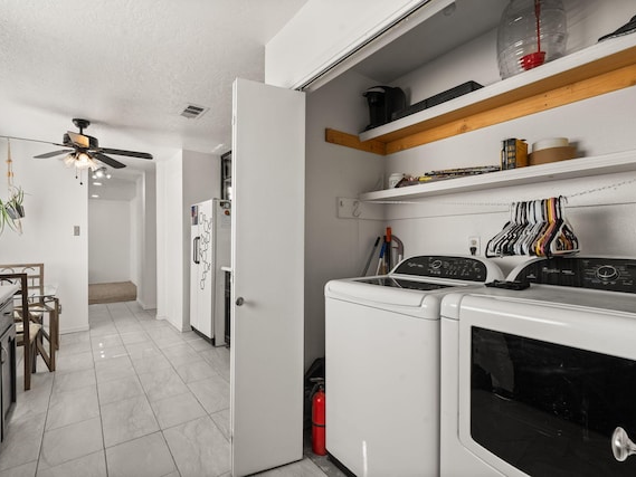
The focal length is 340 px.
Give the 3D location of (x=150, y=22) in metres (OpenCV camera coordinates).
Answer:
(-0.95, -1.22, 1.93)

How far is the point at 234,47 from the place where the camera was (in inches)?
87.4

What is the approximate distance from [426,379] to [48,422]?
2543 mm

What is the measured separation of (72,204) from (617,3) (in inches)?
216

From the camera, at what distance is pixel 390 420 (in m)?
1.48

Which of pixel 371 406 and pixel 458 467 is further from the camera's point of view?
pixel 371 406

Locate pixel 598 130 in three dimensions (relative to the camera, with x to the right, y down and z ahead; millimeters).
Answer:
(1238, -479, 1547)

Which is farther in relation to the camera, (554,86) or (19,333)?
(19,333)

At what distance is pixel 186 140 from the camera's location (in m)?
4.17

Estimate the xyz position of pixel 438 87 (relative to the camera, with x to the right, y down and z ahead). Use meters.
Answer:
(0.78, -0.98, 2.25)

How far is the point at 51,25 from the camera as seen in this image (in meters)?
1.91

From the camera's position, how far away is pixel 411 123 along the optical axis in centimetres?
203

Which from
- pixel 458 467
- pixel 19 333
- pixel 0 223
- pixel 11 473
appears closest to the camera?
pixel 458 467

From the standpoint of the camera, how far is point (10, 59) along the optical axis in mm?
2257

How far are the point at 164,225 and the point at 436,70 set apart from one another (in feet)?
14.6

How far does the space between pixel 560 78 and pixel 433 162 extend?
82cm

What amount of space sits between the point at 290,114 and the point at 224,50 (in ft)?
2.63

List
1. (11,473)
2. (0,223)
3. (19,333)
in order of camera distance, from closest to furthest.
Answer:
(11,473)
(19,333)
(0,223)

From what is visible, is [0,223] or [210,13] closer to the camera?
[210,13]

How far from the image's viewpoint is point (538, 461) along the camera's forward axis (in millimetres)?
1018

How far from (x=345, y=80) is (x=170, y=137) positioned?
260 centimetres

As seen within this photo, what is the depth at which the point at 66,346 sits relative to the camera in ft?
12.8

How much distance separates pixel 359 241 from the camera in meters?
2.40
